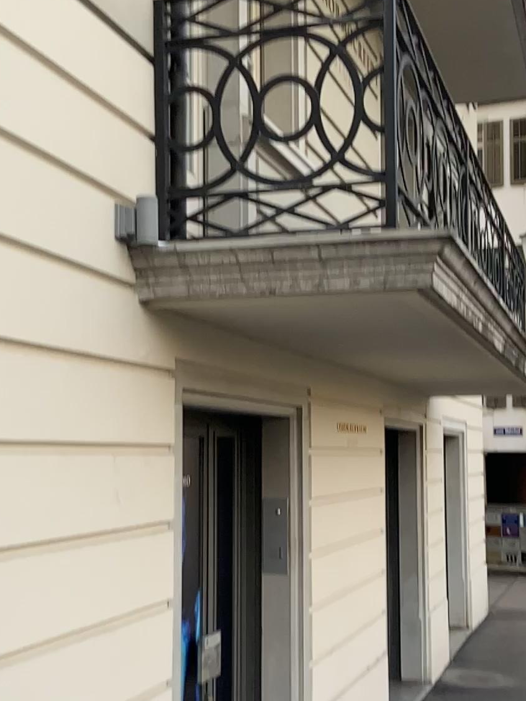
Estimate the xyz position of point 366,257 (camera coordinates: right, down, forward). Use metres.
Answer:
(0.32, -0.29, 3.12)

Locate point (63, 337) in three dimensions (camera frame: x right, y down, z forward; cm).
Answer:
(-57, -4, 292)

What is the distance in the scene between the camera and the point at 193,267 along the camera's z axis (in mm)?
3241

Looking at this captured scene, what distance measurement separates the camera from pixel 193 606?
4.73 m

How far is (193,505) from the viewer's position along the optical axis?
15.7 ft

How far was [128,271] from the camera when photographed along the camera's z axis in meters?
3.32

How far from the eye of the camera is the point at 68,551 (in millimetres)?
2908

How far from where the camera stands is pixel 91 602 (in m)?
3.02

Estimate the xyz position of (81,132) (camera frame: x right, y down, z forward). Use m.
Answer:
(-0.55, -0.66, 3.09)

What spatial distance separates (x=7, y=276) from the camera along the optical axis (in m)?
2.67

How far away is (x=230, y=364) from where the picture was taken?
168 inches

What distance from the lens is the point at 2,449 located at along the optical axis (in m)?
2.61
